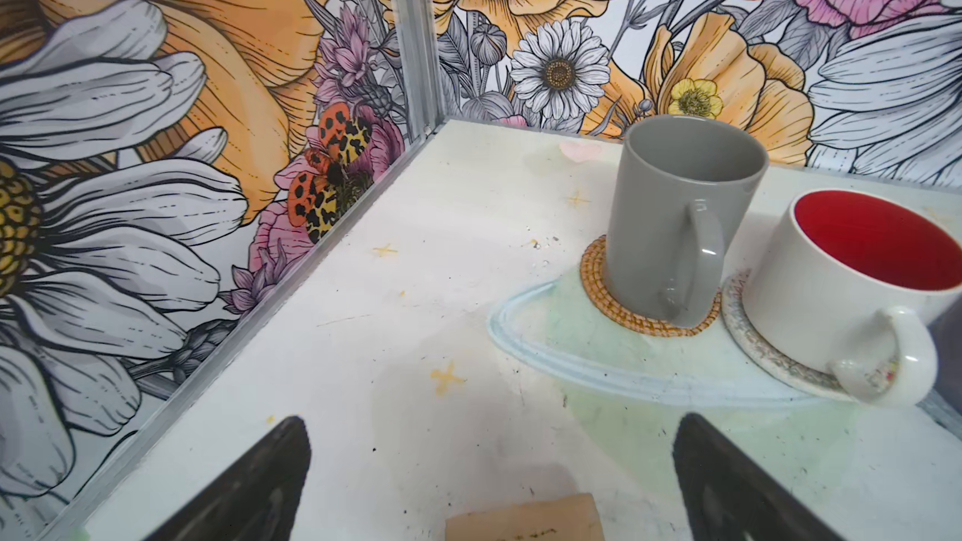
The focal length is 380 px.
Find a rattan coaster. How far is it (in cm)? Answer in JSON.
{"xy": [613, 310], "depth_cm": 28.3}
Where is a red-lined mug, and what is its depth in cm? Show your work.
Location: (907, 270)
Edge pixels: (819, 370), (908, 209)
Size in pixels = sqrt((908 - 819)**2 + (370 - 209)**2) = 184 px
True size ~ 10.6 cm
Depth = focal length * true size / size in pixels = 380 * 10.6 / 184 = 21.9 cm
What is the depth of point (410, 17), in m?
0.486
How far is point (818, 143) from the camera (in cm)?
43.5
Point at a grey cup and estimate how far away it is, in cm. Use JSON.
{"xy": [691, 163], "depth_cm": 26.4}
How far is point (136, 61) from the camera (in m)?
0.241
